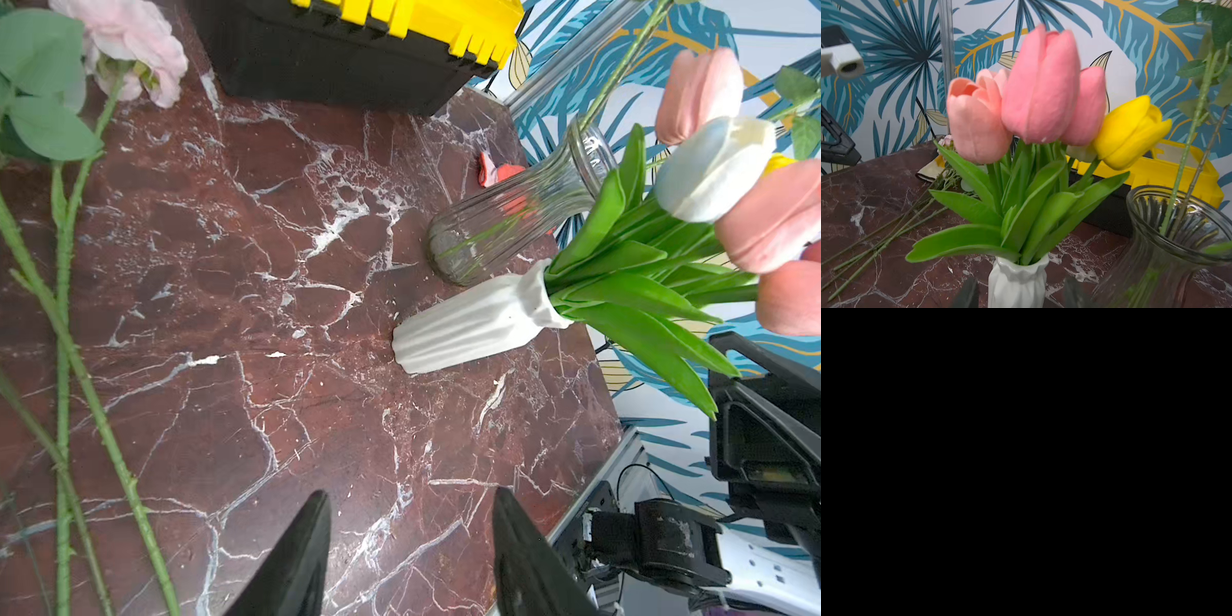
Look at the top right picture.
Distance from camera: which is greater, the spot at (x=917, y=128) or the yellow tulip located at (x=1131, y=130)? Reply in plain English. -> The spot at (x=917, y=128) is further.
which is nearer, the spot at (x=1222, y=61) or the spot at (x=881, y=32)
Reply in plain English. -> The spot at (x=1222, y=61), it seems.
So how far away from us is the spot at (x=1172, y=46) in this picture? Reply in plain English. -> About 48.8 centimeters from the camera.
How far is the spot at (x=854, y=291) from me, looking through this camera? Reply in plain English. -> That's 32.1 centimeters.
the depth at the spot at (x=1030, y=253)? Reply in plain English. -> It's roughly 17.1 centimeters from the lens.
